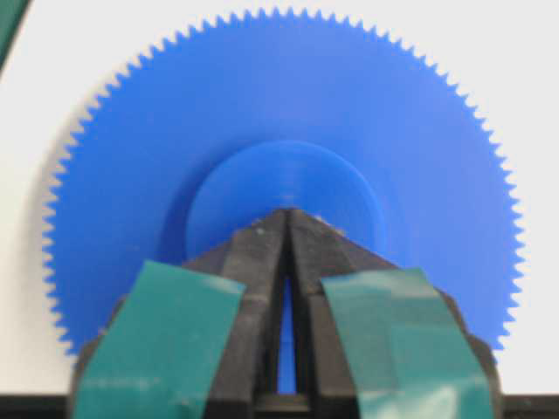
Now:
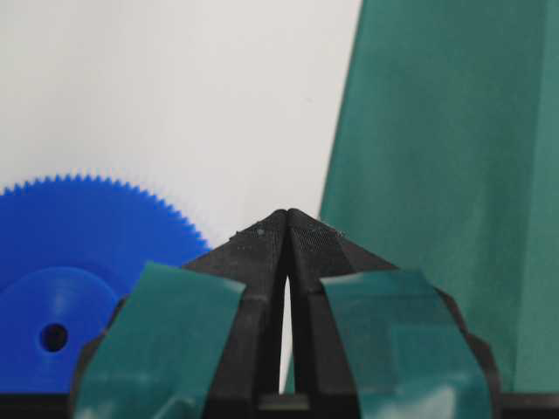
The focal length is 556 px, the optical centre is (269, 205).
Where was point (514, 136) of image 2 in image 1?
out of view
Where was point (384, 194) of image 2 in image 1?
out of view
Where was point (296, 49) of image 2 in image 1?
out of view
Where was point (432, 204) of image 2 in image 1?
out of view
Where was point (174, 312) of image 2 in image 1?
on the gripper
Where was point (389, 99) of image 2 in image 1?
out of view
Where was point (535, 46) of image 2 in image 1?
out of view
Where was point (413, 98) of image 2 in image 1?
out of view
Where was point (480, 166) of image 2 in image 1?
out of view
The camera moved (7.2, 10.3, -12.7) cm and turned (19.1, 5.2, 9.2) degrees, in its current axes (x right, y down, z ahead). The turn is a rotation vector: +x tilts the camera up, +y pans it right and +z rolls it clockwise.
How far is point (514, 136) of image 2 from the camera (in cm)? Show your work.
Match in image 1: out of view, so can't triangulate
Estimated depth ≈ 30.0 cm
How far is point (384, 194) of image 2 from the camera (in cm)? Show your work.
Match in image 1: out of view, so can't triangulate
Estimated depth ≈ 28.4 cm
